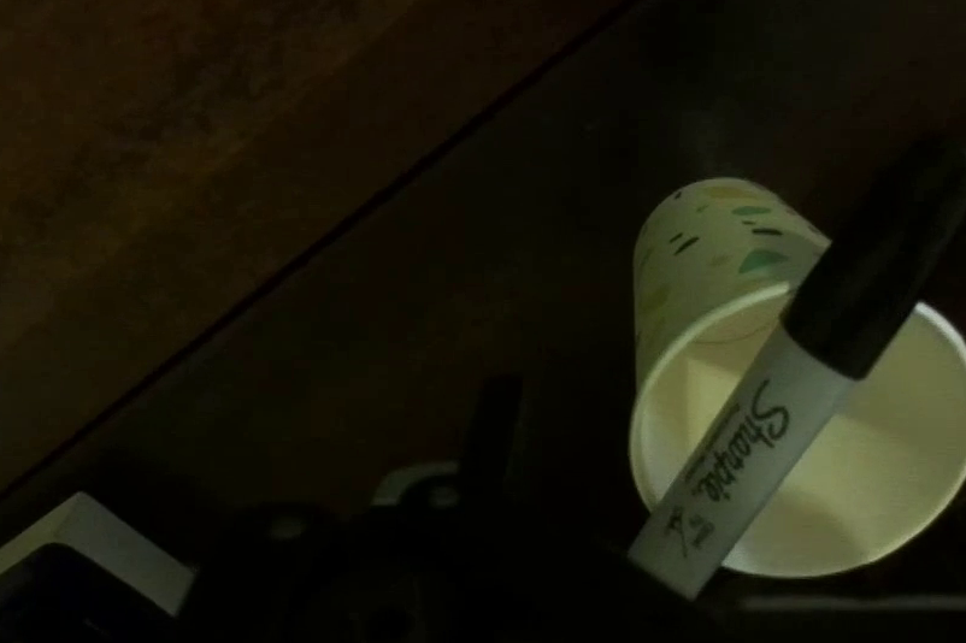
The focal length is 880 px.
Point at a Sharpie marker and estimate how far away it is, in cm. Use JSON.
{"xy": [859, 290], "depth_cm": 18.0}
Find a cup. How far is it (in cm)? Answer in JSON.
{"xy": [725, 254], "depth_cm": 23.0}
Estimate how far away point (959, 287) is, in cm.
32.9
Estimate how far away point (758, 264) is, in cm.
21.6
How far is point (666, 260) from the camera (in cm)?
25.6
